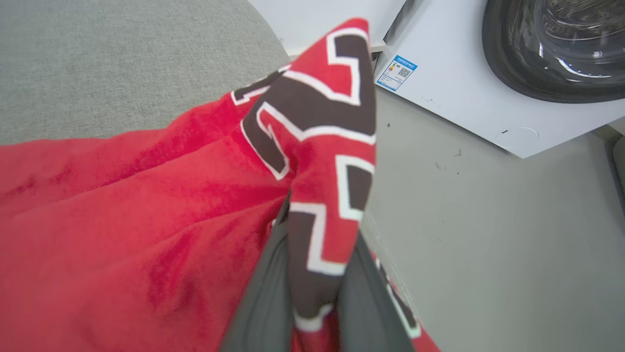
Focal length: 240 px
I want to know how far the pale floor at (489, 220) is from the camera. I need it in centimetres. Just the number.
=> 63.4
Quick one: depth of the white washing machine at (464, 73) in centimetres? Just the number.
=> 65.1
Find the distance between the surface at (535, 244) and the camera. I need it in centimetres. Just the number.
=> 62.1
